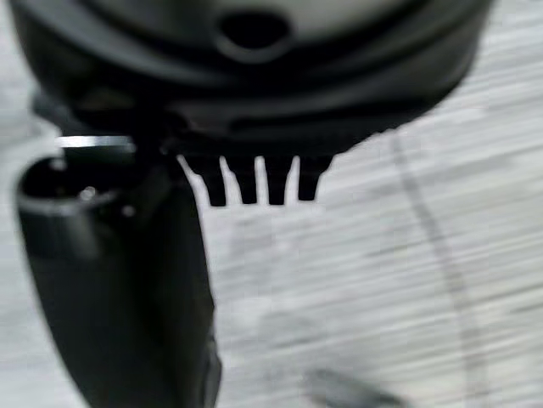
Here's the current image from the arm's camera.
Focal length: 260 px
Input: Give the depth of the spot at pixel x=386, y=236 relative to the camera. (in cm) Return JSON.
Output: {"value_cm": 46.2}
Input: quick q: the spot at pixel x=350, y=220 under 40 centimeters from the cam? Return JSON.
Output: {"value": false}
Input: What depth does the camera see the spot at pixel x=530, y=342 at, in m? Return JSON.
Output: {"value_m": 0.401}
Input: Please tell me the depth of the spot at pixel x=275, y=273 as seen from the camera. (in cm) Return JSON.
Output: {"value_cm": 48.3}
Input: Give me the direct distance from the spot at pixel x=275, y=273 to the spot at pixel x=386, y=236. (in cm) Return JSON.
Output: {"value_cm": 21.4}
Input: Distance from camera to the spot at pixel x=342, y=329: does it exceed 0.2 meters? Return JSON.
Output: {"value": true}
